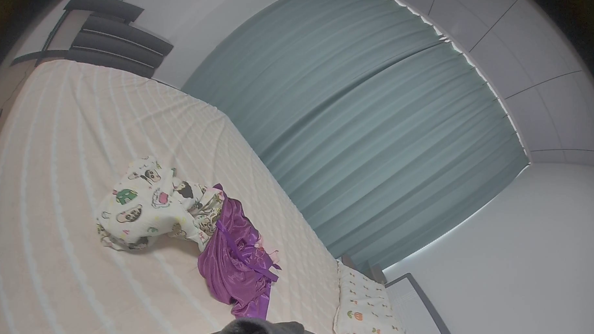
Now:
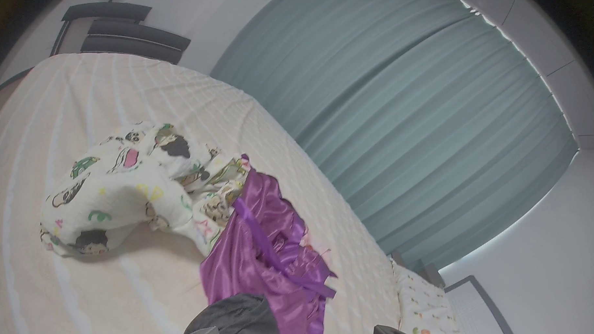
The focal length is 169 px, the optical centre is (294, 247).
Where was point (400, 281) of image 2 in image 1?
[343, 277]
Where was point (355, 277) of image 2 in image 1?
[298, 271]
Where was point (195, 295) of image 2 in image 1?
[195, 273]
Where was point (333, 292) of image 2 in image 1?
[276, 277]
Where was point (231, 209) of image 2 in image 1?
[214, 225]
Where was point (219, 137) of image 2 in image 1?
[199, 165]
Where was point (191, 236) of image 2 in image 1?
[197, 241]
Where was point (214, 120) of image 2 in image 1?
[195, 148]
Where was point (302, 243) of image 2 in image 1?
[256, 245]
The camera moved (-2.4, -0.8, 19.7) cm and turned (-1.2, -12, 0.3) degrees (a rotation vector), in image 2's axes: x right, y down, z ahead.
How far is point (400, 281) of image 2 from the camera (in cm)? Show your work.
In image 1: (343, 277)
Lens distortion: too large to triangulate
Depth ≈ 79.1 cm
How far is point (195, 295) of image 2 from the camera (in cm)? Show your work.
In image 1: (195, 273)
Lens distortion: too large to triangulate
Depth ≈ 18.3 cm
